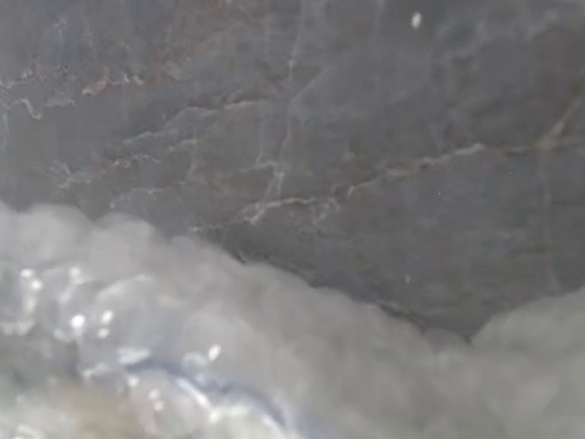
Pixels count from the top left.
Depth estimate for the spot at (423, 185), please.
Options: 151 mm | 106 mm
106 mm
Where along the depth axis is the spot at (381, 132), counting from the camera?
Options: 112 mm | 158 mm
112 mm
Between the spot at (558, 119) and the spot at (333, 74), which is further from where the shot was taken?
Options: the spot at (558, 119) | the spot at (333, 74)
the spot at (333, 74)
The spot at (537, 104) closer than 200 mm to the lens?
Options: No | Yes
Yes
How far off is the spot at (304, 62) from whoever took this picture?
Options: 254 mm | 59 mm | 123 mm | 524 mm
123 mm
